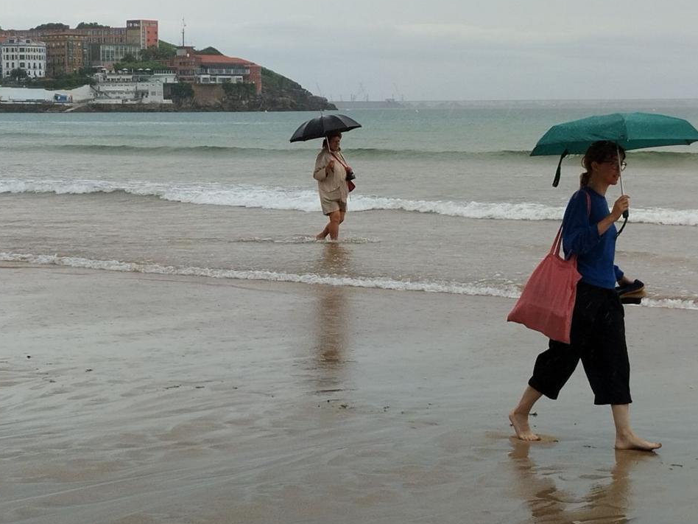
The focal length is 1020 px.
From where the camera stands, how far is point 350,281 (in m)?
10.5

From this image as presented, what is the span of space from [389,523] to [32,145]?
48.0m

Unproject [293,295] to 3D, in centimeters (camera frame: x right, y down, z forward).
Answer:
(-52, 31, 964)

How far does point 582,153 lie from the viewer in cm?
504

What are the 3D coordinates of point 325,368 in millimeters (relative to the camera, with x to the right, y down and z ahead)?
(-149, 682, 6572)

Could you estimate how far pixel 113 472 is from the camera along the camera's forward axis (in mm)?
4411

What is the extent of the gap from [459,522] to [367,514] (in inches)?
14.1

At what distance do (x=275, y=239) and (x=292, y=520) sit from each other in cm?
1031

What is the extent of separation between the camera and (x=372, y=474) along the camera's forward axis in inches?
175

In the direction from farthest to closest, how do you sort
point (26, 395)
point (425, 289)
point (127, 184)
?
point (127, 184), point (425, 289), point (26, 395)

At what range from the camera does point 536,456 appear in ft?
15.6

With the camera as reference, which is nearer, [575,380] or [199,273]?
[575,380]

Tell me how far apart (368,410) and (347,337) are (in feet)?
6.94

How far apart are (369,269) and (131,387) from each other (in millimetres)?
5551

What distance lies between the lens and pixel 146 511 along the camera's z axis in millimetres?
3945

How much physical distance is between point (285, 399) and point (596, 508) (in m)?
2.16

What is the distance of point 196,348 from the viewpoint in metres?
7.14

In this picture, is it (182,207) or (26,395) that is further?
(182,207)

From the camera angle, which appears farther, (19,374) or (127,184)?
(127,184)

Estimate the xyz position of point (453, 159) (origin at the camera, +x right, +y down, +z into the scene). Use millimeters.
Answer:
(3660, -3594, 35915)

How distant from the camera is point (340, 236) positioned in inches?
566

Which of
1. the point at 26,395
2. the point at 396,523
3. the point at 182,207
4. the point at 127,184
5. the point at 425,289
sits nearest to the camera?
the point at 396,523

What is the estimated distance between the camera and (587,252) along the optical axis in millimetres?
4718
